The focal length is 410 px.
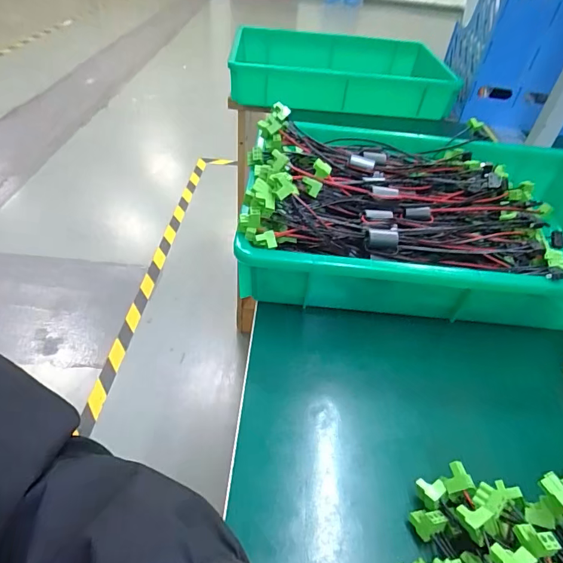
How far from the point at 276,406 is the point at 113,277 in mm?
1446

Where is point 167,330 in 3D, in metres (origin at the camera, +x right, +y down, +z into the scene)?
(-0.397, 0.169, 1.415)

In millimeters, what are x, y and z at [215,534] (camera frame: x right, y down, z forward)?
(-34, 129, 208)

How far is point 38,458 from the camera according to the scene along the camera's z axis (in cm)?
24.7

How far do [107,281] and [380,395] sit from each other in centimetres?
146.5

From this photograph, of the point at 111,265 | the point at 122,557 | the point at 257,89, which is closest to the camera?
the point at 122,557

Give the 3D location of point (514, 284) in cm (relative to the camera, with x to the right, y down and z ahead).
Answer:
(20.7, 0.2, 36.3)

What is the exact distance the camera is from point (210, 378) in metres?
1.302

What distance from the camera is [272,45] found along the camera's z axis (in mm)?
984

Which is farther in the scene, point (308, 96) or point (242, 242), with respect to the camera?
point (308, 96)

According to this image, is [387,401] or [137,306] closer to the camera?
[387,401]

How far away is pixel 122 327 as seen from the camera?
1.445 m

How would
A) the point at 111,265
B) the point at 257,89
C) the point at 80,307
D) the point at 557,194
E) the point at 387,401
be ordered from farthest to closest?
the point at 111,265 > the point at 80,307 > the point at 257,89 > the point at 557,194 > the point at 387,401

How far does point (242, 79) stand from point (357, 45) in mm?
426

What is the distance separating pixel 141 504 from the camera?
0.207 meters

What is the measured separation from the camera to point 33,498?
0.236m

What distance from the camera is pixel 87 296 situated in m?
1.549

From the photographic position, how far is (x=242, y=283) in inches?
15.22

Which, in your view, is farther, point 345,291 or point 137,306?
point 137,306

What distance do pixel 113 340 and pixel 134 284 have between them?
271 millimetres

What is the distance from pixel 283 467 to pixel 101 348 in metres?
1.243

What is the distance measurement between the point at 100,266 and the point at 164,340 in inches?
20.46

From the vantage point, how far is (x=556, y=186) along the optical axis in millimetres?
551
